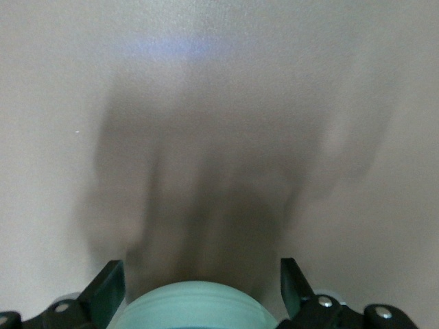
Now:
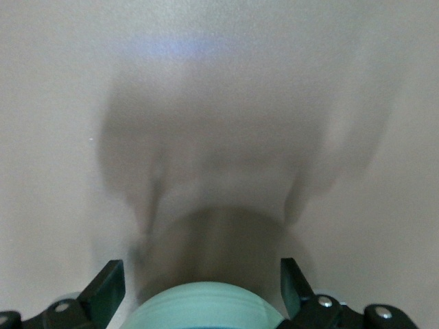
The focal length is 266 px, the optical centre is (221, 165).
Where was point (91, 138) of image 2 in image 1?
[87, 137]
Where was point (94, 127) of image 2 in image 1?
[90, 126]
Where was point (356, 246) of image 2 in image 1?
[351, 248]
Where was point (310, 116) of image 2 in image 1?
[310, 120]
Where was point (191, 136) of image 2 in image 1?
[189, 137]
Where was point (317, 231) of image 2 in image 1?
[313, 233]
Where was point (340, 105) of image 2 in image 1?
[341, 109]
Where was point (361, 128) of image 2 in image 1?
[361, 133]
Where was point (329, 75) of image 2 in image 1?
[331, 79]
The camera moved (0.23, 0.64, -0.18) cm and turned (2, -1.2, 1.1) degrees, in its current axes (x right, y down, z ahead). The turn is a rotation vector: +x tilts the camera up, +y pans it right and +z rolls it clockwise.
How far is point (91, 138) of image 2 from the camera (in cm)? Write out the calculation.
Match in image 1: (87, 137)
Lens distortion: small
With the camera's turn undone = (87, 137) rotated by (-2, 1.2, -1.1) degrees = (94, 149)
Disparity in y = 149 - 138 = 11 px
Pixels from centre = 149 - 165 = -16 px
Depth = (focal length * move down - pixels from centre * move ahead) / disparity = (266 * 0.64 - (-16) * (-0.18)) / 11 = (170.24 - 2.88) / 11 = 167.36 / 11 = 15.2 cm
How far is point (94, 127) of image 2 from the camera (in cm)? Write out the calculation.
Match in image 1: (90, 126)
Lens distortion: small
With the camera's turn undone = (90, 126) rotated by (-2, 1.2, -1.1) degrees = (97, 138)
Disparity in y = 138 - 127 = 11 px
Pixels from centre = 138 - 165 = -27 px
Depth = (focal length * move down - pixels from centre * move ahead) / disparity = (266 * 0.64 - (-27) * (-0.18)) / 11 = (170.24 - 4.86) / 11 = 165.38 / 11 = 15.0 cm
